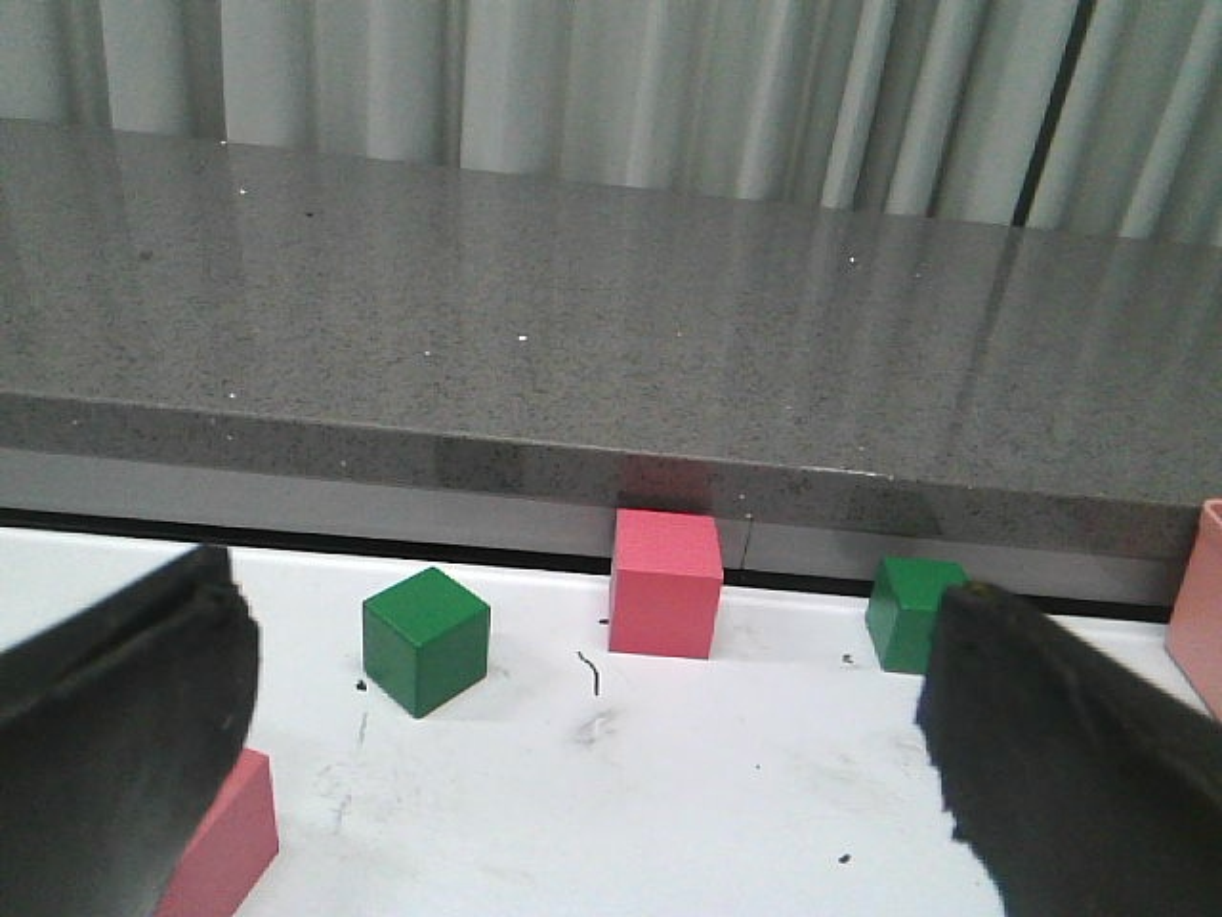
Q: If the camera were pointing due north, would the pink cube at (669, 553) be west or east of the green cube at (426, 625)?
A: east
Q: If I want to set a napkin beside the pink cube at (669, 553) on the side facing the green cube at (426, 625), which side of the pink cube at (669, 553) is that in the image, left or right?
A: left
